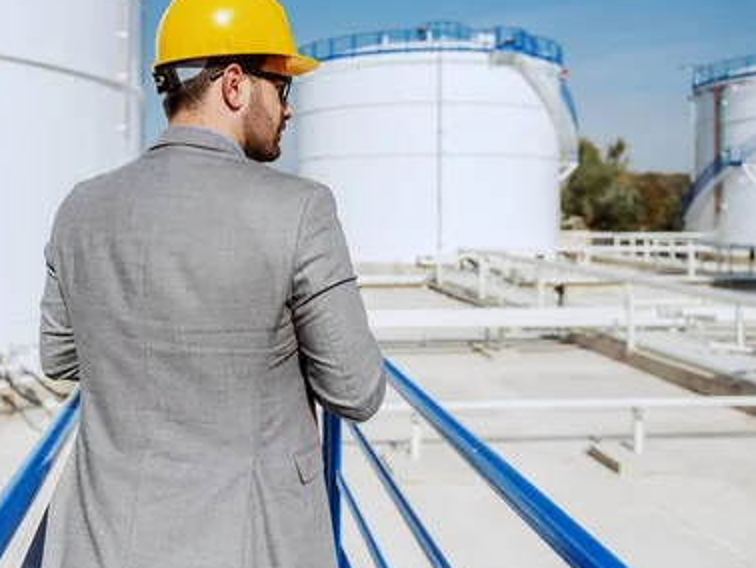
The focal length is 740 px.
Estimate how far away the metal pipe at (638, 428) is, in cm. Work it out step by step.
Endpoints: (638, 407), (638, 454)
Physical size ≈ 36.4 cm
Size in pixels = 454 − 407 = 47 px
Depth = focal length × physical size ÷ size in pixels = 740 × 36.4 ÷ 47 = 573.1 cm
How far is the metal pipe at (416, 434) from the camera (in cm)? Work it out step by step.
Endpoints: (416, 414), (414, 462)
Physical size ≈ 36.7 cm
Size in pixels = √((416 − 414)² + (462 − 414)²) = 48 px
Depth = focal length × physical size ÷ size in pixels = 740 × 36.7 ÷ 48 = 565.8 cm
